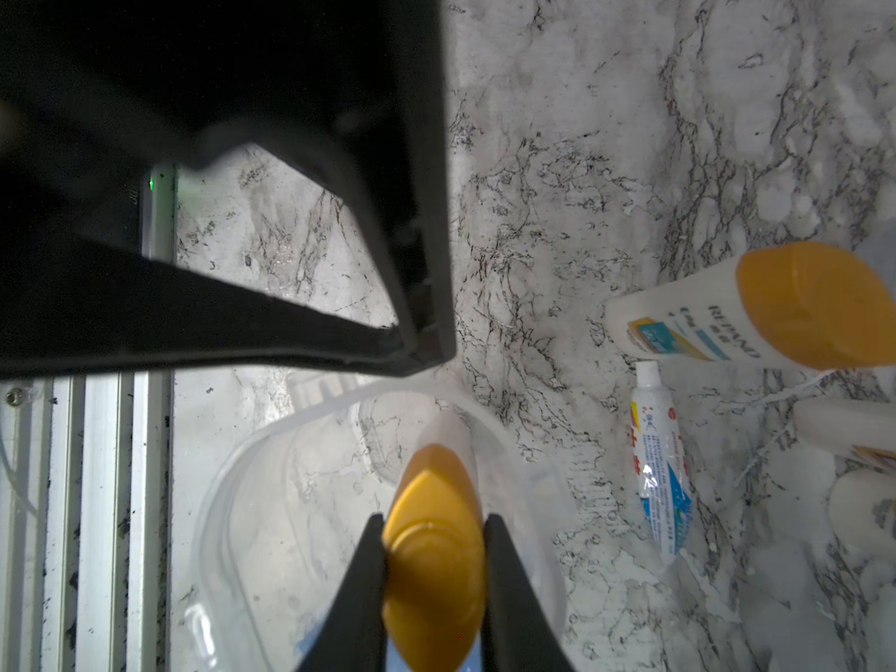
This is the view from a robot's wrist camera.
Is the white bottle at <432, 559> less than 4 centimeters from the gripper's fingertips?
yes

